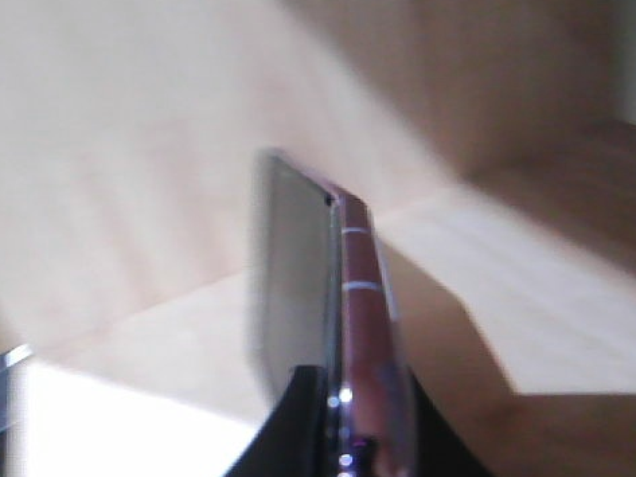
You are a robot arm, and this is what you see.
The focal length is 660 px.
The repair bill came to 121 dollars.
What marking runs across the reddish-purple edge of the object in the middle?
Thin pale bands or lines

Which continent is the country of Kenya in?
Kenya is in Africa.

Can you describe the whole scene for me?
This is a blurry close-up of a thin object with a reddish-purple edge and a greyish face, standing upright near dark gripper parts at the bottom. Behind it are pale, beige-pink surfaces with brown shadows on the right. The lower left is a very bright white area, with a small part of something dark at the left edge.

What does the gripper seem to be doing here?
Holding or picking up a thin object

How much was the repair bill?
121 dollars

How far does the phone near x=356, y=285 sit from pixel x=621, y=364?
13.2 cm

how much further is pixel x=218, y=308 than the phone near x=356, y=285 from the cam
16.8 cm

